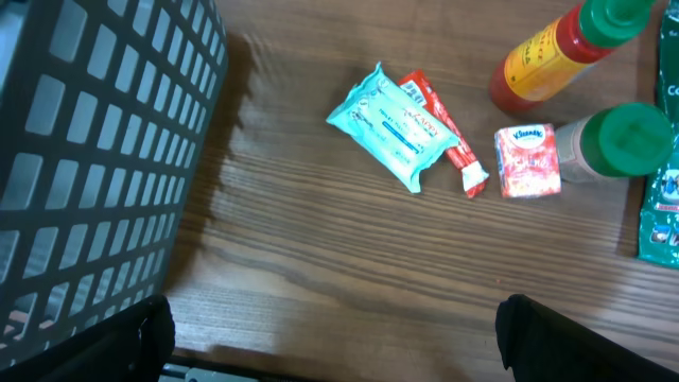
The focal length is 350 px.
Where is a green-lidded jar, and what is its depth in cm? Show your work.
Position in the image: (613, 144)
Opposite edges: (610, 108), (619, 177)
Size in the image = √((619 - 610)² + (177 - 108)²) = 70 px
Actual size ≈ 6.1 cm
Distance = focal length × actual size / size in the image = 350 × 6.1 / 70 = 30.5 cm
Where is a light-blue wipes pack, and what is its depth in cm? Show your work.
Position in the image: (380, 117)
Opposite edges: (351, 90), (435, 161)
Size in the image = √((435 - 351)² + (161 - 90)²) = 110 px
Actual size ≈ 11.5 cm
Distance = focal length × actual size / size in the image = 350 × 11.5 / 110 = 36.6 cm
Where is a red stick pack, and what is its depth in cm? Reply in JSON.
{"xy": [414, 83], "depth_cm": 38.3}
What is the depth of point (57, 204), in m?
0.178
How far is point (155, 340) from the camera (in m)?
0.088
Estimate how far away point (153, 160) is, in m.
0.266
